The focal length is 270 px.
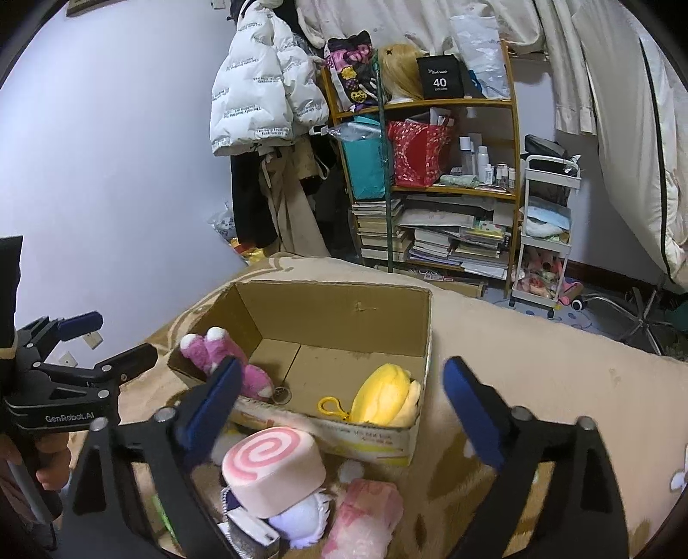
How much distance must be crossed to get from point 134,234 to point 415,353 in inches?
48.50

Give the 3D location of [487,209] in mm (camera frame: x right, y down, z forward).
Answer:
(547, -285, 863)

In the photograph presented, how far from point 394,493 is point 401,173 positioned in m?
0.963

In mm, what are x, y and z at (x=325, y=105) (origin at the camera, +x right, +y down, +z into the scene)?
(-65, -686, 847)

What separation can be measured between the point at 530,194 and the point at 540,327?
30.13 inches

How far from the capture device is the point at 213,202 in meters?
1.164

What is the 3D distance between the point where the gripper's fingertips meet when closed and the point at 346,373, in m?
0.197

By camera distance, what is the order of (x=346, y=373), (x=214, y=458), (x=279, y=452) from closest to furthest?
(x=279, y=452)
(x=214, y=458)
(x=346, y=373)

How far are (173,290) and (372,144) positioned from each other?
111.3 cm

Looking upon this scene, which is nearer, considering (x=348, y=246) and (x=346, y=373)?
(x=346, y=373)

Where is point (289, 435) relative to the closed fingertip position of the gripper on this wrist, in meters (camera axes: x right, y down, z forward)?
(-0.043, 0.082, 0.055)

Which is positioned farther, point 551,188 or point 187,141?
point 187,141

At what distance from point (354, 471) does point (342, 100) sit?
3.585 ft

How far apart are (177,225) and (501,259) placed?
142.1 centimetres

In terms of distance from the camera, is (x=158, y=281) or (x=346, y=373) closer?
(x=346, y=373)

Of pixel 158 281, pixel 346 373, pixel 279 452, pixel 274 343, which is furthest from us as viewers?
pixel 158 281

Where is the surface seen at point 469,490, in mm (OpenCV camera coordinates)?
(117, 190, 169)

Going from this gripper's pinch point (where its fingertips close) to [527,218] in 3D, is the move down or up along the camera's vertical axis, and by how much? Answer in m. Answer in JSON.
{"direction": "up", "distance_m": 0.260}

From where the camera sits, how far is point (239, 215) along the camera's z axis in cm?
108.8

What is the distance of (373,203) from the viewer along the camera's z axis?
1.019 m

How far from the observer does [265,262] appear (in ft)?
2.187

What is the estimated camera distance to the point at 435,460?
8.13 inches

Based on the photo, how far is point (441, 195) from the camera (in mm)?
912

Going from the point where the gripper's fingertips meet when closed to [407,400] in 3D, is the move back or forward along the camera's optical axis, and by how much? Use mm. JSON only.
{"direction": "forward", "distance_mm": 64}

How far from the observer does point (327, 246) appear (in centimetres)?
127.1

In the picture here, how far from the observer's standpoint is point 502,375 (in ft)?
0.864

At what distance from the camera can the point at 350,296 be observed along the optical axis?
0.280 m
